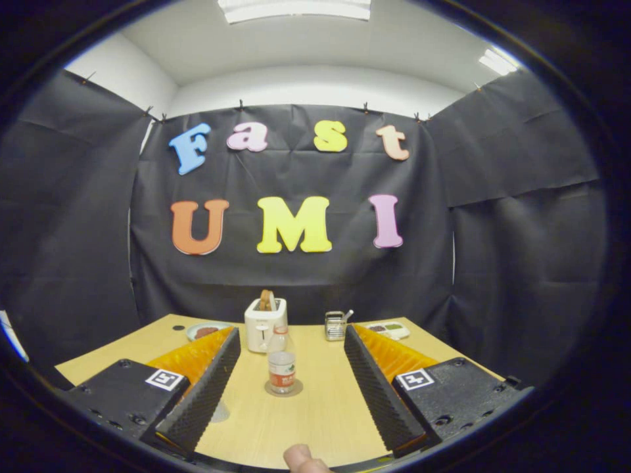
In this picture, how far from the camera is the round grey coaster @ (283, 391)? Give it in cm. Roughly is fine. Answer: 37 cm
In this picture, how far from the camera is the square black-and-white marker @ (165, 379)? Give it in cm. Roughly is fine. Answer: 5 cm
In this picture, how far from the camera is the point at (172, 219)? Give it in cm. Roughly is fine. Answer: 97 cm
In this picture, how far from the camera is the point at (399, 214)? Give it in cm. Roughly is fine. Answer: 106 cm
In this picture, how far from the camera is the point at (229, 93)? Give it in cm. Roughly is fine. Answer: 118 cm
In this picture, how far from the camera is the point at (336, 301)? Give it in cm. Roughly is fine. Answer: 96 cm
